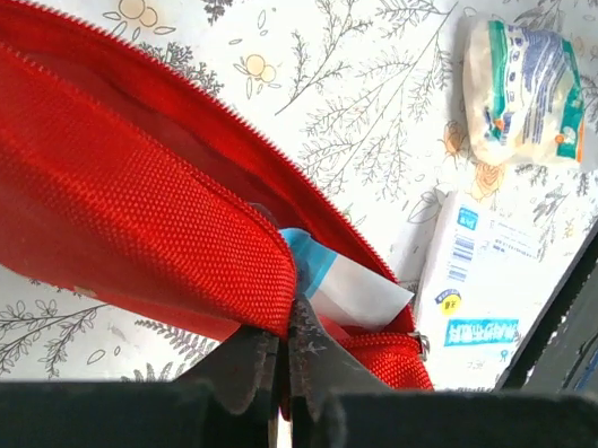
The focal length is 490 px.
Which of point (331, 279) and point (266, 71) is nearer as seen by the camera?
point (331, 279)

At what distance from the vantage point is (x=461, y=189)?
0.308 metres

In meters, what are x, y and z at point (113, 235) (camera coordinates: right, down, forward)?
(-0.035, 0.002, 0.090)

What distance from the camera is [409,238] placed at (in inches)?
11.50

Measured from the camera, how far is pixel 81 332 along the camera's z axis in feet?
0.689

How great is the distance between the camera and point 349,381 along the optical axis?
0.081m

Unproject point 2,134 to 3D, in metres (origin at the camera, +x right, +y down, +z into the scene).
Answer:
(-0.049, -0.015, 0.080)

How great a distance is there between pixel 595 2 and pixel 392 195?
0.221 meters

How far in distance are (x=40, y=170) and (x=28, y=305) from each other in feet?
0.465

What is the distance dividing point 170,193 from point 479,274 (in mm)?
239

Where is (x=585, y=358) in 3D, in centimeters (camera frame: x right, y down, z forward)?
(23.0, 10.9, 38.8)

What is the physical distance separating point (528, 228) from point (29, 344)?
31.3cm

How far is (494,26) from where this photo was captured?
0.930 ft

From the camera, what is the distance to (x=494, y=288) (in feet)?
0.980

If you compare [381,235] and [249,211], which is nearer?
[249,211]

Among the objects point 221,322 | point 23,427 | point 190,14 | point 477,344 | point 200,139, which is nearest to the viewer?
point 23,427

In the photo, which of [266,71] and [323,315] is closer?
[323,315]

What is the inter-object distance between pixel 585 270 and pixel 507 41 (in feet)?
0.649

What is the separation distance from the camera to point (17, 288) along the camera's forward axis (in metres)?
0.196

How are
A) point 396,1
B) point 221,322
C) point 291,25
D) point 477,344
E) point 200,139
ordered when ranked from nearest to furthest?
1. point 221,322
2. point 200,139
3. point 291,25
4. point 396,1
5. point 477,344

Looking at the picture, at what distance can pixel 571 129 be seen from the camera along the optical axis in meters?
0.312

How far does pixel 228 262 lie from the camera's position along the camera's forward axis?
10.2cm

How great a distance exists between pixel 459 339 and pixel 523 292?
66mm
